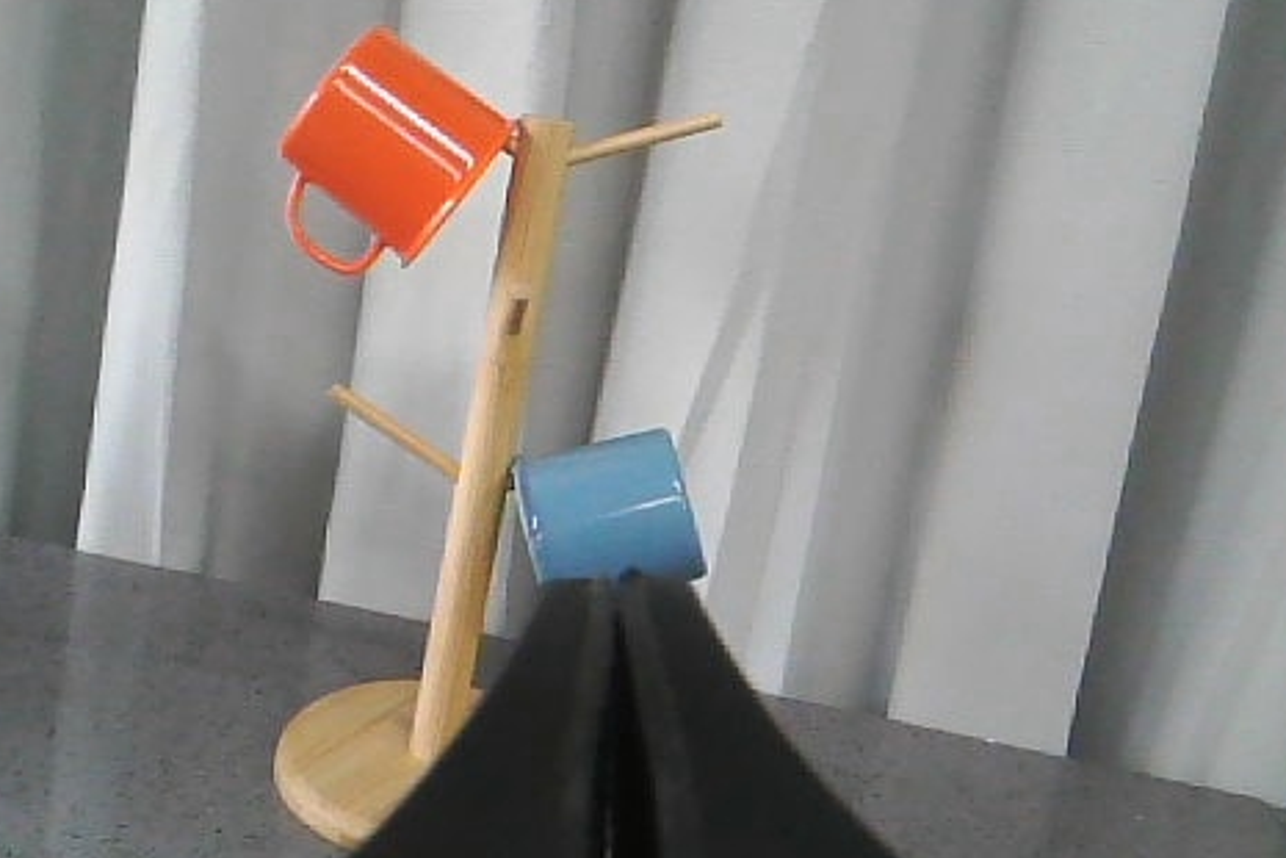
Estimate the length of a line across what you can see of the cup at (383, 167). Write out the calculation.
Real span ≈ 6.7 cm
Opposite edges: (304, 108), (447, 216)
Span in pixels = √((447 - 304)² + (216 - 108)²) = 179 px
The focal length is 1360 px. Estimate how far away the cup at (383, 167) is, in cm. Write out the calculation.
Distance = focal length × real span / span in pixels = 1360 × 6.7 / 179 = 50.9 cm
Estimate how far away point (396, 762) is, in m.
0.586
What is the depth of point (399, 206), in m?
0.527
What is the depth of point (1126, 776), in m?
0.719
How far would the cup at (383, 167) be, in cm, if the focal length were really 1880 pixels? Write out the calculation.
Distance = focal length × real span / span in pixels = 1880 × 6.7 / 179 = 70.4 cm
